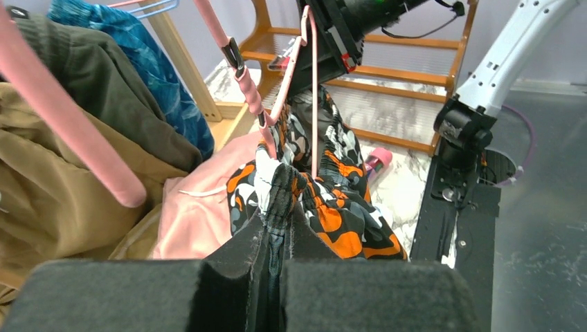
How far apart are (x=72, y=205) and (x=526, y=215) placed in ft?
2.343

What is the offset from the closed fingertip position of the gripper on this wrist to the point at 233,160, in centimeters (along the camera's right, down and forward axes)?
(-11.5, -3.6, 43.8)

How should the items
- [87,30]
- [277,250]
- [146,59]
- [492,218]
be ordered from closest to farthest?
1. [277,250]
2. [87,30]
3. [146,59]
4. [492,218]

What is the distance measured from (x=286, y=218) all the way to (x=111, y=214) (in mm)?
447

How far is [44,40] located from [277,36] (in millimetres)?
544

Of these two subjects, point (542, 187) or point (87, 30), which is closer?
point (87, 30)

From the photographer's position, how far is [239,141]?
2.152ft

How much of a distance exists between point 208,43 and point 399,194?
0.803 meters

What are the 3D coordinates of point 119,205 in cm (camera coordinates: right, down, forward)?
(-27.8, 5.7, 46.6)

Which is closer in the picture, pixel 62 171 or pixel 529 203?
pixel 62 171

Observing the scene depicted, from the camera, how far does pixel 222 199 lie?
20.00 inches

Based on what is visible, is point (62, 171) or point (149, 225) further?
point (149, 225)

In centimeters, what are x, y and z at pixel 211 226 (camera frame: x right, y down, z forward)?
(-13.5, 9.1, 47.6)

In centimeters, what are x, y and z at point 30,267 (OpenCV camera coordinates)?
(-45.8, 16.8, 51.0)

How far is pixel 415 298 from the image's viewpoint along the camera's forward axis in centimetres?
3.1

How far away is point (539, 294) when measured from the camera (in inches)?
16.87

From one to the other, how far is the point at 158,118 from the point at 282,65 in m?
0.293

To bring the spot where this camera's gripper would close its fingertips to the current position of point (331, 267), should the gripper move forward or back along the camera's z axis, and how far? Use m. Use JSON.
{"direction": "back", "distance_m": 0.116}

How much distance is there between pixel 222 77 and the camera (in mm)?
996

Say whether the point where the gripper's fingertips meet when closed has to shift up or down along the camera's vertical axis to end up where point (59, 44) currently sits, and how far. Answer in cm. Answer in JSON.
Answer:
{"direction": "up", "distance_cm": 16.2}

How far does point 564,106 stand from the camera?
642 millimetres

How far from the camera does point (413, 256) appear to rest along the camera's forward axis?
1.634 ft

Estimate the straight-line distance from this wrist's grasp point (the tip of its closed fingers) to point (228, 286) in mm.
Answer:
106

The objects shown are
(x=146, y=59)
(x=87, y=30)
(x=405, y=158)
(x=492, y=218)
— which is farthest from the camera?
(x=405, y=158)

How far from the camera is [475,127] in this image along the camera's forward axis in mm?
481

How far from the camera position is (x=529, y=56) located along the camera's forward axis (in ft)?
1.424

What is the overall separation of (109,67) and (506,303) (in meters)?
0.630
